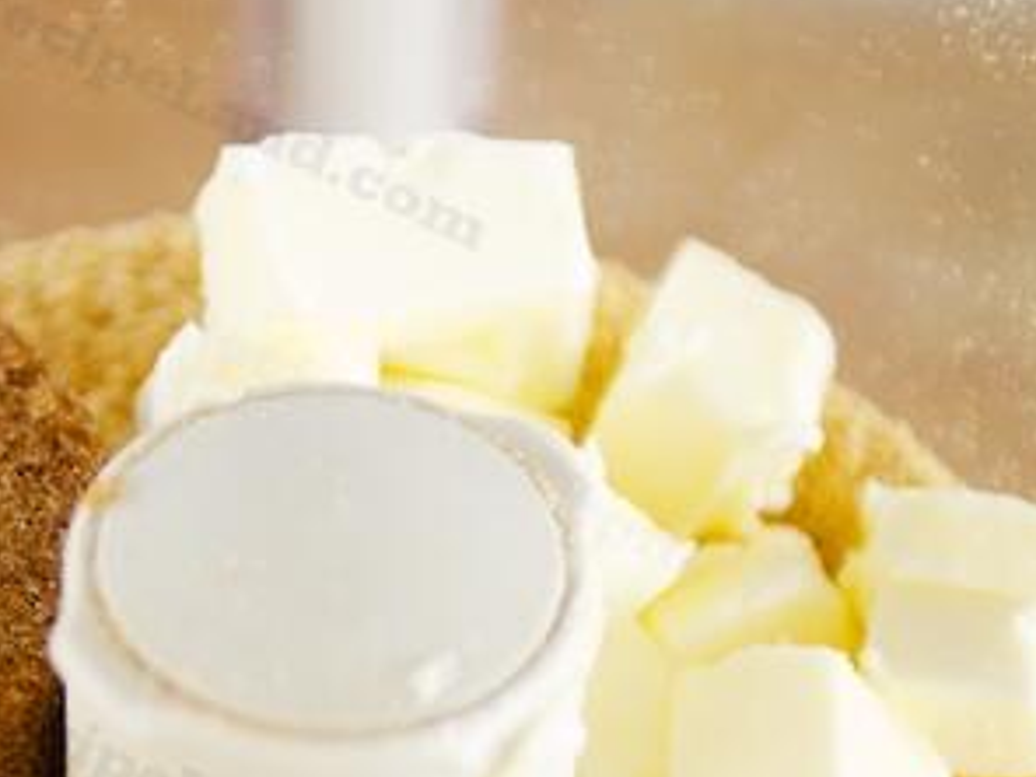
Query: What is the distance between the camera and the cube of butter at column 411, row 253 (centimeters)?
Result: 42.8 centimeters
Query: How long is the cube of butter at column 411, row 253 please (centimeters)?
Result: 3.8 centimeters
